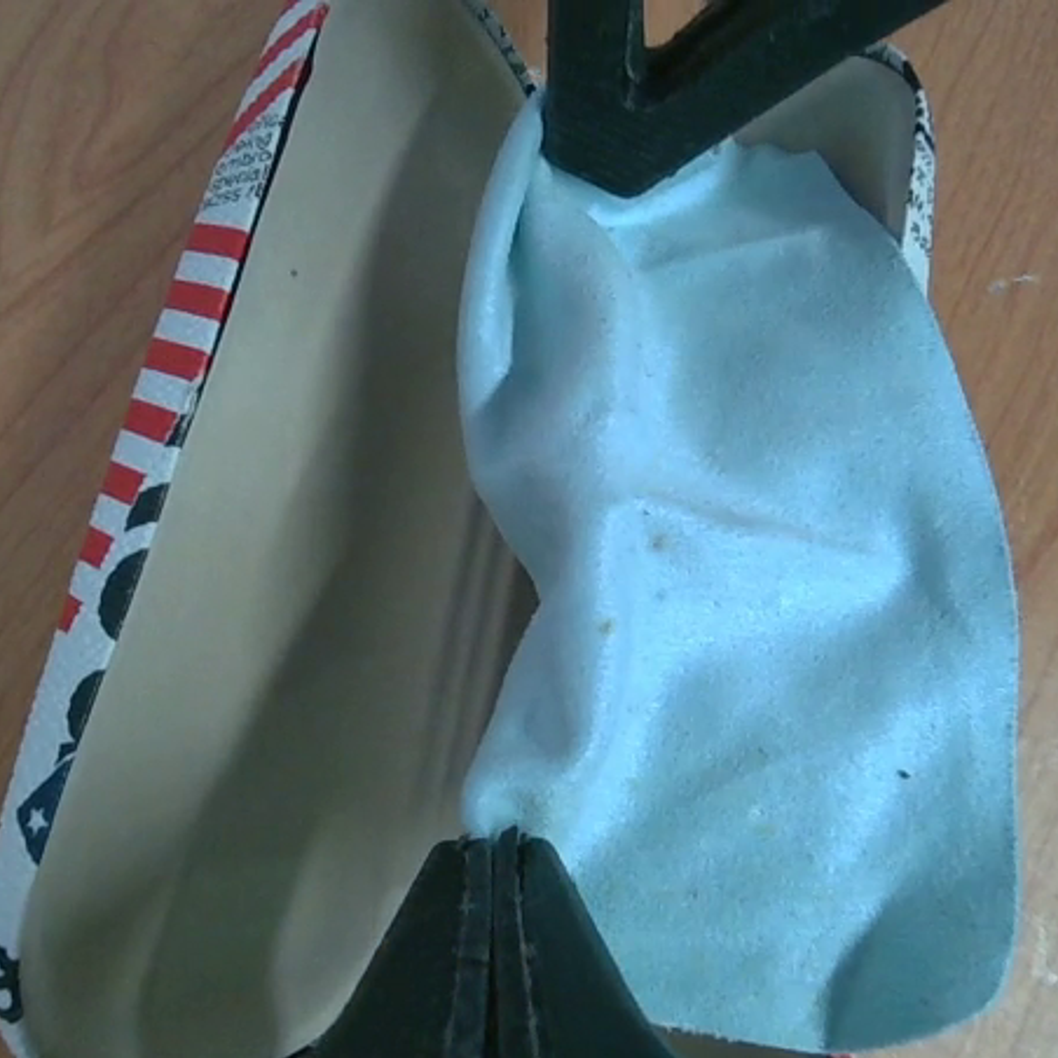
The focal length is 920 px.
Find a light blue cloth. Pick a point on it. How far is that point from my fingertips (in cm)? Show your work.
Where the fingertips would meet: at (489, 900), depth ≈ 9.5 cm
Light blue cloth: at (752, 726), depth ≈ 10.2 cm
Ahead = object depth - fingertip depth = 10.2 - 9.5 = 0.7 cm
Right of the fingertips ≈ 2.9 cm
Down from the fingertips ≈ -1.7 cm
Distance = √(ahead² + right² + down²) = √(0.7² + 2.9² + (-1.7)²) = 3.4 cm
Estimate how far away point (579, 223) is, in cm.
12.1
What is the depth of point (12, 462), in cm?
15.2
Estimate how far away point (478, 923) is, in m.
0.08
